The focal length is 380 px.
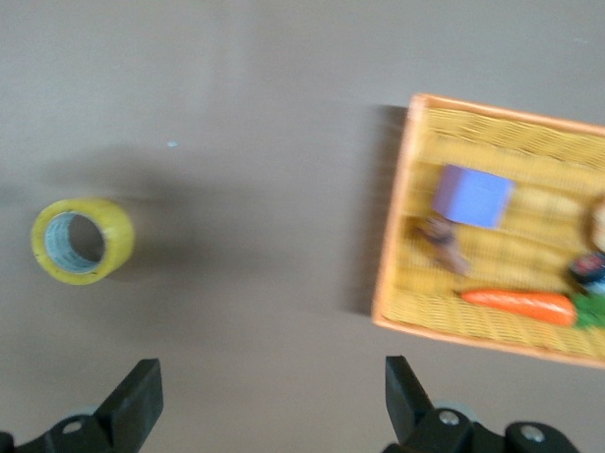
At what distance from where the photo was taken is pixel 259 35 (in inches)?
18.87

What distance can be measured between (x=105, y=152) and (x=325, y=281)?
1.129ft

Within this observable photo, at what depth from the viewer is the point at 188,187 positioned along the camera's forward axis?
0.512 meters

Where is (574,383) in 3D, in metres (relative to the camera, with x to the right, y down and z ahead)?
(0.399, 0.231, 0.557)

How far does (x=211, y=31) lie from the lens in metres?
0.479

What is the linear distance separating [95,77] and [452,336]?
565 millimetres

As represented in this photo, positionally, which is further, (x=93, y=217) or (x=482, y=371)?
(x=482, y=371)

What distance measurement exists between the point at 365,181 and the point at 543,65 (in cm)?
27.0

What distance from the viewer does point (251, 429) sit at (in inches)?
22.44

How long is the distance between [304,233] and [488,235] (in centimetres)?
25.1

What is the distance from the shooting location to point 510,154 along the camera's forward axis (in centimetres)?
49.7

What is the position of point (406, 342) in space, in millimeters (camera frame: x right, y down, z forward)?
(150, 167, 546)

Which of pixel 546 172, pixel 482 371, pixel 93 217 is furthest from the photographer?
pixel 482 371

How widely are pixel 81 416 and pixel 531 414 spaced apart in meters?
0.651

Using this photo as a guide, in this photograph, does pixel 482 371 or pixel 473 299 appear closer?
pixel 473 299

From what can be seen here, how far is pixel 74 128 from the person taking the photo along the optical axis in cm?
49.9

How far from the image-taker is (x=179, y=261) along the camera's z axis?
529mm

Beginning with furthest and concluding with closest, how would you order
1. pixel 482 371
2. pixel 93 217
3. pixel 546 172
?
pixel 482 371 > pixel 546 172 > pixel 93 217

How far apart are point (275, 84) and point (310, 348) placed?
367 mm

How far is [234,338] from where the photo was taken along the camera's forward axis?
546mm

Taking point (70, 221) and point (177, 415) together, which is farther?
point (177, 415)

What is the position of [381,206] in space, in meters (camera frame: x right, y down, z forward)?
(0.106, -0.026, 0.513)

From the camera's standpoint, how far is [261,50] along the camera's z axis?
482 mm
